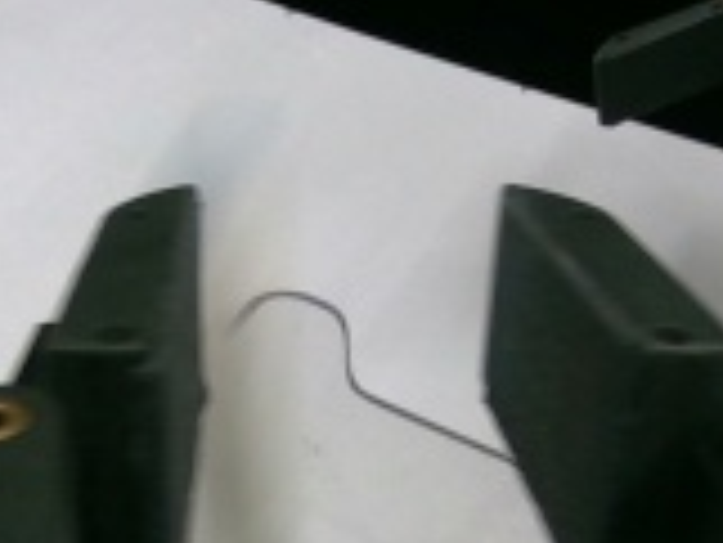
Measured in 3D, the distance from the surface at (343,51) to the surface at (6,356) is 26.0 centimetres.
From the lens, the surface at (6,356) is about 28.1 centimetres away.
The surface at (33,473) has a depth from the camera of 6.7 centimetres.
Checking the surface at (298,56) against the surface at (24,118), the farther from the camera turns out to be the surface at (298,56).
